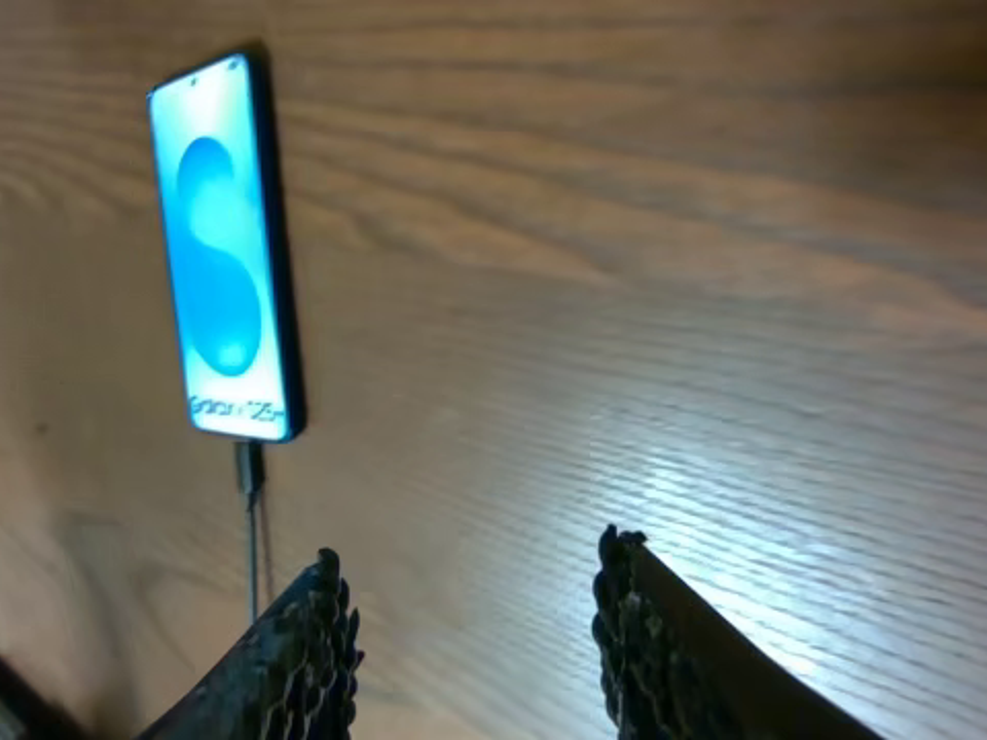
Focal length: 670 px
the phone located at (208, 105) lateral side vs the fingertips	Left
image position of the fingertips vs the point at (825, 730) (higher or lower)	Higher
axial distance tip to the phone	21.8 centimetres
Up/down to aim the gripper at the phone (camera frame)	Up
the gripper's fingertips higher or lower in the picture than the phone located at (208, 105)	Lower
